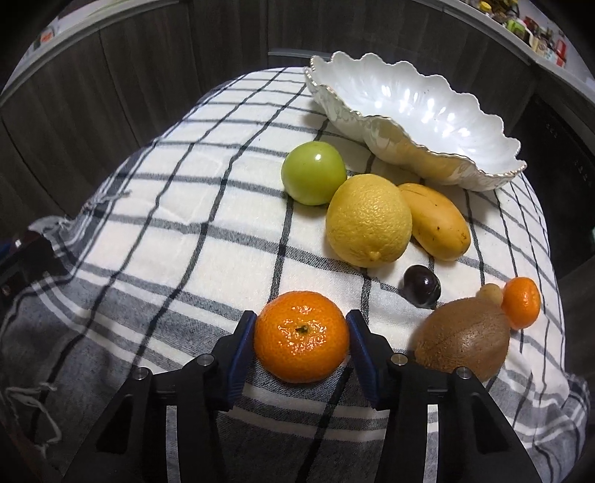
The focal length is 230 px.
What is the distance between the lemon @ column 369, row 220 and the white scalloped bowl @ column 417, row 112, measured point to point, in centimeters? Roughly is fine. 29cm
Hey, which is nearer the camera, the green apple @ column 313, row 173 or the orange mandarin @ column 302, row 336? the orange mandarin
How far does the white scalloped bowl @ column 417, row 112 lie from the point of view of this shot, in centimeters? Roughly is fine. 27cm
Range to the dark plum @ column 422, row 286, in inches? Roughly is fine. 5in
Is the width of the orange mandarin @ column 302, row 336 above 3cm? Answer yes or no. yes
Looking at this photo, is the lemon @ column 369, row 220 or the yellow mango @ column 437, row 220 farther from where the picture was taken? the yellow mango
